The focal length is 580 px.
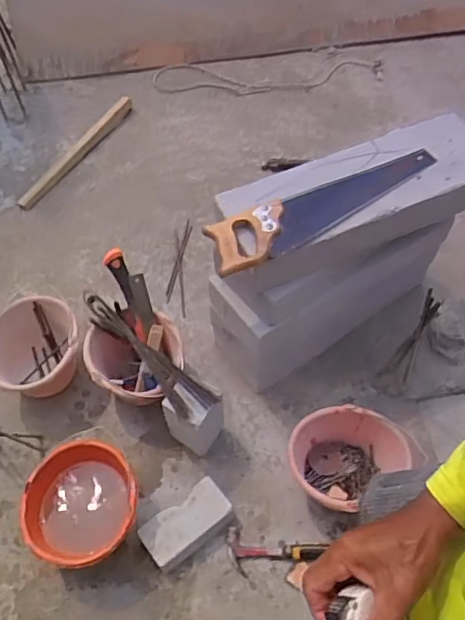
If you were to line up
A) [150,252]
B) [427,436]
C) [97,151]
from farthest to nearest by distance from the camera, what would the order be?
[97,151], [150,252], [427,436]

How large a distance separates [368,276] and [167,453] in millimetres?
653

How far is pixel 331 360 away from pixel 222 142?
0.89m

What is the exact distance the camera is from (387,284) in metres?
1.51

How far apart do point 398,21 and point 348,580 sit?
88.37 inches

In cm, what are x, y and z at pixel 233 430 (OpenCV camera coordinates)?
(0.2, 30.4, 146.0)

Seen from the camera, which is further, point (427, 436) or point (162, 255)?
point (162, 255)

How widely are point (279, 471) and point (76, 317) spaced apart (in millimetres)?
669

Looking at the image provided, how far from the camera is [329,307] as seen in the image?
1377 mm

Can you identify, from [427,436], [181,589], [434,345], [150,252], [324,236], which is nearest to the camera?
[324,236]

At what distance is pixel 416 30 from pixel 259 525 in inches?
75.44

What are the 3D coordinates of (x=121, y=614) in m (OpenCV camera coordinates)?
(-0.243, 0.665, 1.257)

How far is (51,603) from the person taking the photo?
49.80 inches

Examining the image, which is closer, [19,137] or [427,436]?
[427,436]

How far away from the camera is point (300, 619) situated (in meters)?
1.25

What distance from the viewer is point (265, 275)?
1164 mm

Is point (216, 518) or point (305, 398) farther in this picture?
point (305, 398)

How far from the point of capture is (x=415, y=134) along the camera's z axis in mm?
1269

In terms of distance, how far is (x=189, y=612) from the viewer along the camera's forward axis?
4.106ft

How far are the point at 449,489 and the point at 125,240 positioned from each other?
4.702 feet

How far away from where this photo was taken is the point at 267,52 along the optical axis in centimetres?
221.7

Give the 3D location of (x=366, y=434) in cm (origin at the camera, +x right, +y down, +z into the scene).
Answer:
(31.3, 28.9, 134.6)

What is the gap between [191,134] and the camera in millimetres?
2027
